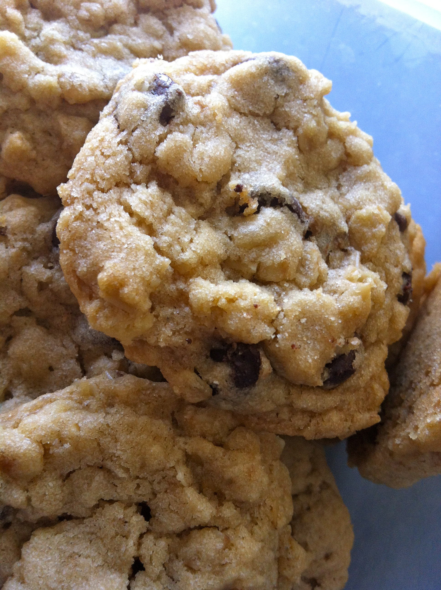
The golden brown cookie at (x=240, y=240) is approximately 7.5 cm in width.
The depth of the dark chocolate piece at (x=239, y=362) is 10.4 cm.
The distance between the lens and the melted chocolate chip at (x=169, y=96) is 10.7 cm.
